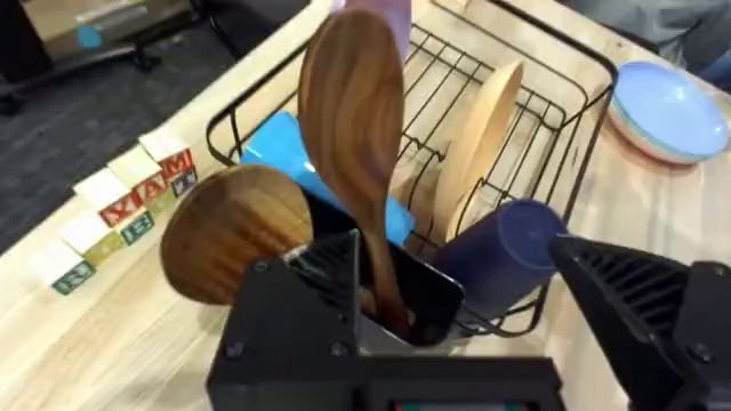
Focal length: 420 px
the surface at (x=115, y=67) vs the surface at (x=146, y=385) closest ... the surface at (x=146, y=385)
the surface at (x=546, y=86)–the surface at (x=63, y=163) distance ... 138 cm
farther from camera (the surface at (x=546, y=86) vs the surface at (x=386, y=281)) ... the surface at (x=546, y=86)
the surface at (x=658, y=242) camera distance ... 50 cm
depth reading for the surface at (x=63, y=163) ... 129 cm
